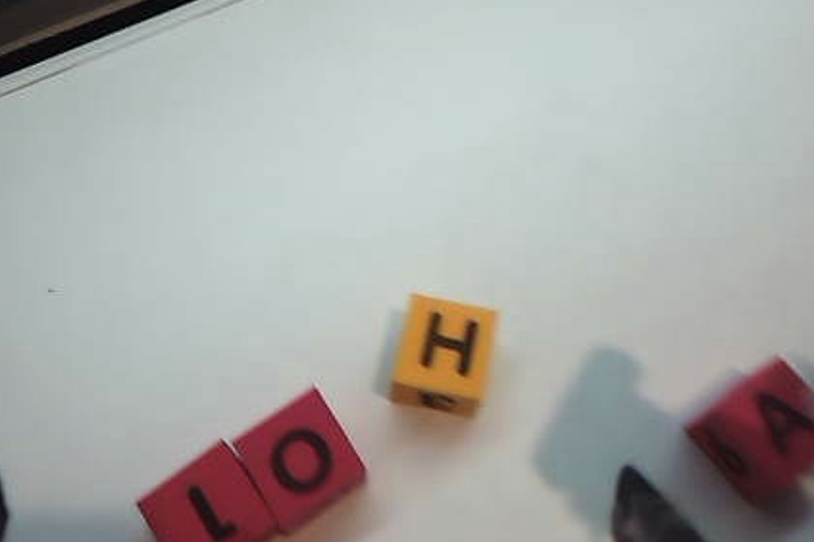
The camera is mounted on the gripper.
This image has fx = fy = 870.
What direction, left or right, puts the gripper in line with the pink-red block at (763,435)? Confirmed: right.
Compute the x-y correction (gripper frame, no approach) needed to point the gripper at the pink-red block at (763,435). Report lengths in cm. It's 19.9 cm to the right and 26.9 cm down.
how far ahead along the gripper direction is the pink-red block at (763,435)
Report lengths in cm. Still 26.1 cm.
